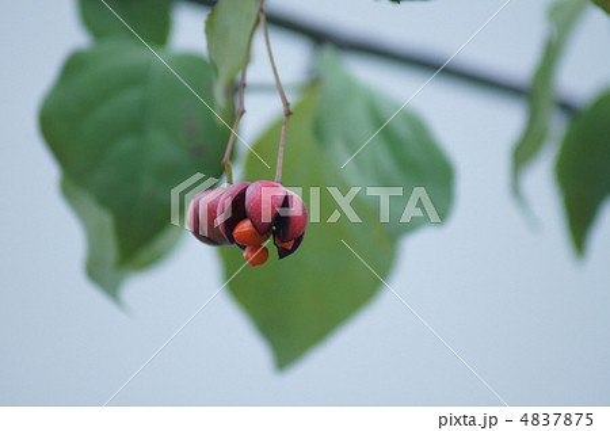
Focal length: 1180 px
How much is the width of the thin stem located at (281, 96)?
0.1 cm
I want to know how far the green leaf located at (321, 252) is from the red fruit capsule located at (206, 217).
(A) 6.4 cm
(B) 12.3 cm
A
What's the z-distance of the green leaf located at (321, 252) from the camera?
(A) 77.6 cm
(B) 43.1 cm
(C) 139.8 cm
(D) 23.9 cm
D
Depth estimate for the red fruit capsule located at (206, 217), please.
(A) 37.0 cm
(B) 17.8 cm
B
